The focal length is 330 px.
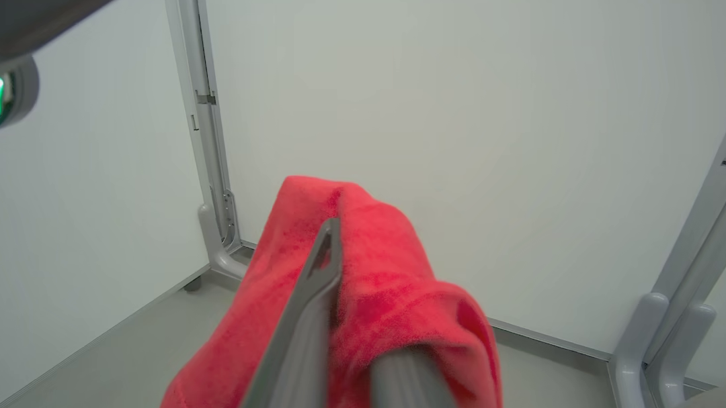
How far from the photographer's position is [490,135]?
59.6cm

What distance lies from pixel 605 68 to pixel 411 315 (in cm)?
59.3

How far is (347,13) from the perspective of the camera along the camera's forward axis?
606mm

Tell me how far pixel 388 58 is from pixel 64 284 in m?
0.716

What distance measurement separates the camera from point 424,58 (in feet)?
1.930

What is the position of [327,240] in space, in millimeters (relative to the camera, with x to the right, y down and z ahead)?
(-11, 11, 98)

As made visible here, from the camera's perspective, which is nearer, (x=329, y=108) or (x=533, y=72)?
(x=533, y=72)

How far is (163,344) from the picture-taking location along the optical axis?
0.713 meters

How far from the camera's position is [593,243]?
0.597 metres

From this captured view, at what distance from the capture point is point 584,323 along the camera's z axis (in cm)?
65.5

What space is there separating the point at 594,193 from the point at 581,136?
99 millimetres

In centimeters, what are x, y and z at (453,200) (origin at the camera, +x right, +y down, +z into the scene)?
(17.7, -0.5, 66.7)

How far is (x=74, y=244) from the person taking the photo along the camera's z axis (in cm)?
53.8

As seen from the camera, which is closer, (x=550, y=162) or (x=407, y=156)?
(x=550, y=162)

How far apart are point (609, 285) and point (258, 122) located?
78.9cm

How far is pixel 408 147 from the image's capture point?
2.167 ft

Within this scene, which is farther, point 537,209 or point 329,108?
point 329,108

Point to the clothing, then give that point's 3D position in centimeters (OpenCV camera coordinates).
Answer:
(390,263), at (0.7, 1.6, 8.9)
